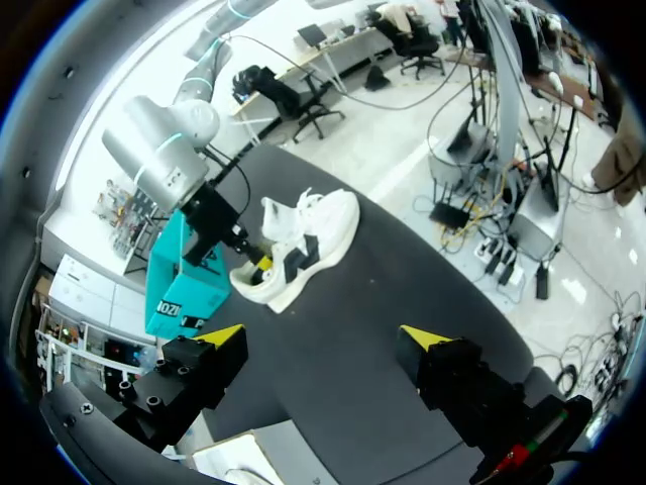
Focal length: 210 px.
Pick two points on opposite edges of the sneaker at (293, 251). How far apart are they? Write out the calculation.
Physical span ~ 24.5 cm
Endpoints: (268, 305), (320, 195)
Span in pixels = sqrt((320 - 268)**2 + (305 - 195)**2) = 122 px
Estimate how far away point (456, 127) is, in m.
1.307
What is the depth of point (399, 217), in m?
1.229
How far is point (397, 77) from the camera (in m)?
2.111
